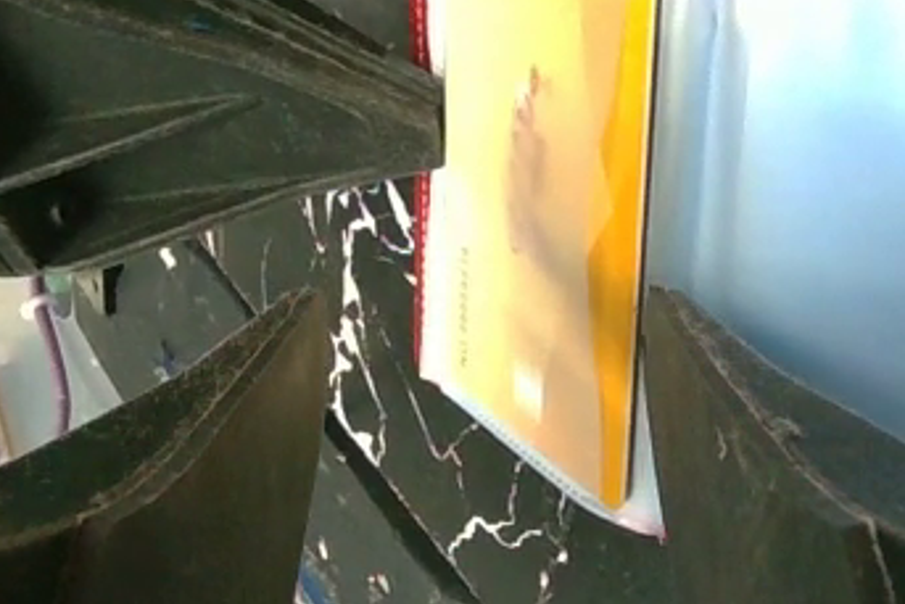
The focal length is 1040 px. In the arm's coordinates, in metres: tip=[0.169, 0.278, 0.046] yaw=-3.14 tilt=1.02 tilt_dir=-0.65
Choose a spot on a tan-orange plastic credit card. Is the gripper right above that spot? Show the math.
Tan-orange plastic credit card: at (536, 212)
Going straight down, the gripper lands at: (593, 277)
Gap right in the image: about -0.014 m
Gap up in the image: about 0.007 m
Image right, in the arm's axes = (cos(yaw), sin(yaw)) = (cos(-3.14), sin(-3.14)) = (-1.000, -0.002)
Image up, in the arm's axes = (-sin(yaw), cos(yaw)) = (0.002, -1.000)
Move = gap right * image right + gap up * image up = -0.014 * (-1.000, -0.002) + 0.007 * (0.002, -1.000) = (0.014, -0.007) m
New position = tip + move = (0.169, 0.278) + (0.014, -0.007) = (0.183, 0.271) m
Distance to move = sqrt(0.014^2 + (-0.007)^2) = 0.016 m
Lined up (within 0.02 m)? 0.016 < 0.02, so yes
